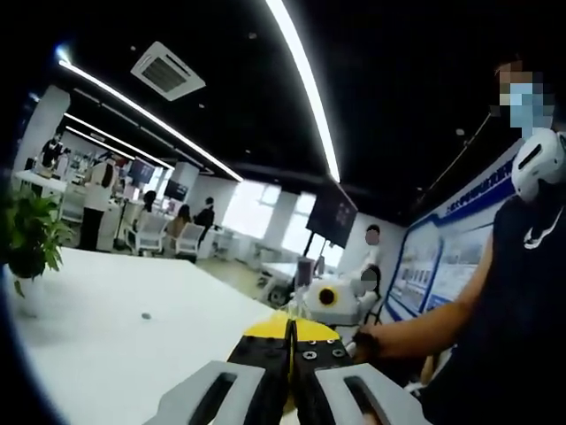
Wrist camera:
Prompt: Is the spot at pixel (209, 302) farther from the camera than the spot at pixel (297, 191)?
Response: no

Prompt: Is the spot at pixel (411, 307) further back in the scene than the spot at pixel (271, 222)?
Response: no

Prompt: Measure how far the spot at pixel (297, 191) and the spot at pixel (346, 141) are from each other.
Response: approx. 278 cm

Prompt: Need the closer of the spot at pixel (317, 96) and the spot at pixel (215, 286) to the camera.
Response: the spot at pixel (215, 286)

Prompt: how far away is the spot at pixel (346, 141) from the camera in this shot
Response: approx. 263 cm

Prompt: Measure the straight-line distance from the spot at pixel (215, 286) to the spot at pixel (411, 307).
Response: approx. 257 cm

